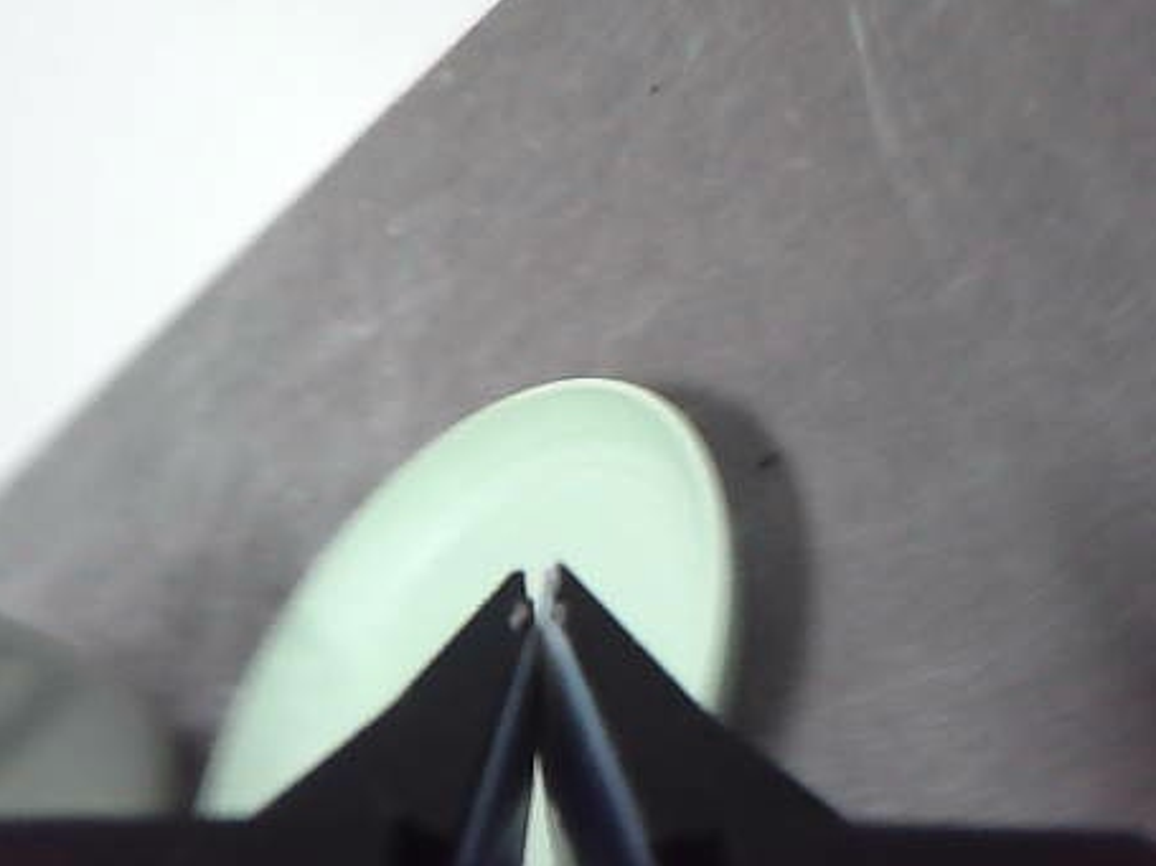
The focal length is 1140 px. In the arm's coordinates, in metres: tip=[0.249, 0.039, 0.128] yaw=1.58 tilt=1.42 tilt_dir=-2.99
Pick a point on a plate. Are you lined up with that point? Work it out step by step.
Plate: pixel (547, 511)
Going straight down, the gripper lands: below the image
Gap right in the image ≈ -0.085 m
Gap up in the image ≈ 0.173 m
Image right, in the arm's axes = (cos(yaw), sin(yaw)) = (cos(1.58), sin(1.58)) = (-0.009, 1.000)
Image up, in the arm's axes = (-sin(yaw), cos(yaw)) = (-1.000, -0.009)
Move = gap right × image right + gap up × image up = -0.085 × (-0.009, 1.000) + 0.173 × (-1.000, -0.009) = (-0.172, -0.087) m
Goal = tip + move = (0.249, 0.039) + (-0.172, -0.087) = (0.077, -0.048) m
Length of the move = √((-0.172)² + (-0.087)²) = 0.193 m
Lined up (within 0.02 m)? 0.193 ≥ 0.02, so no
